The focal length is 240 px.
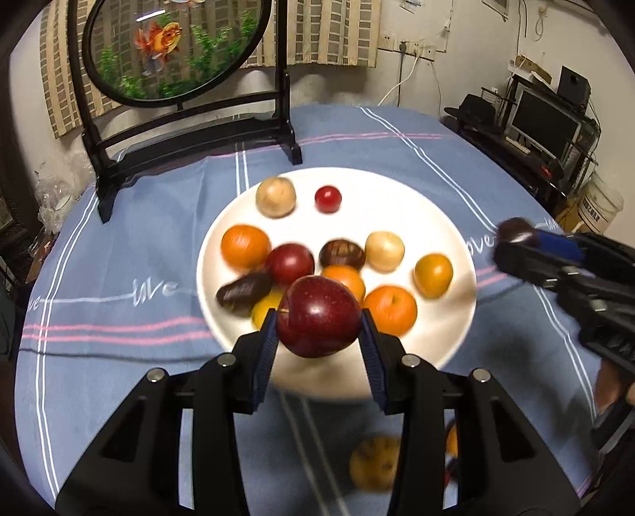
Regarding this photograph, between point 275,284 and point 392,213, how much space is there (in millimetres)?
167

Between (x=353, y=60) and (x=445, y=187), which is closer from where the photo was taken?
(x=445, y=187)

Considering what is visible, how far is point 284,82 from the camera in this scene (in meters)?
0.32

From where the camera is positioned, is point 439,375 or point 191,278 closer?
point 439,375

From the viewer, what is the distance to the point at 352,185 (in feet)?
0.95

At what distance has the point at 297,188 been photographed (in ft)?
0.92

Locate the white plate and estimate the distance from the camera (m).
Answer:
(437, 210), 0.247 m

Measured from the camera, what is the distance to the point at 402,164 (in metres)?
0.36

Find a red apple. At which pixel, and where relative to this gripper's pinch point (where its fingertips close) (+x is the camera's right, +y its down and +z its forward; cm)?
(318, 316), offset (0.1, -0.9, -3.6)

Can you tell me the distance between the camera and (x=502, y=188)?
34.1 centimetres

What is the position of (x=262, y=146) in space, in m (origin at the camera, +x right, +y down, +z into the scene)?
(-0.100, -0.193, 0.411)

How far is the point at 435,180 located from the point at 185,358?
390 mm

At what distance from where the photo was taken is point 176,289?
0.647 feet

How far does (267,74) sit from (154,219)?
0.85m

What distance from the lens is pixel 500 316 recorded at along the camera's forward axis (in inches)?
7.65

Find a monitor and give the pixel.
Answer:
[544, 119]

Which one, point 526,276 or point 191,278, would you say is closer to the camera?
point 526,276

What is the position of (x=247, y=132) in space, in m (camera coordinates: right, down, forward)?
(-0.119, -0.201, 0.365)

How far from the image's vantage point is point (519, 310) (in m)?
0.20

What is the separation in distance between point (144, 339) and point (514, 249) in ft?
0.92
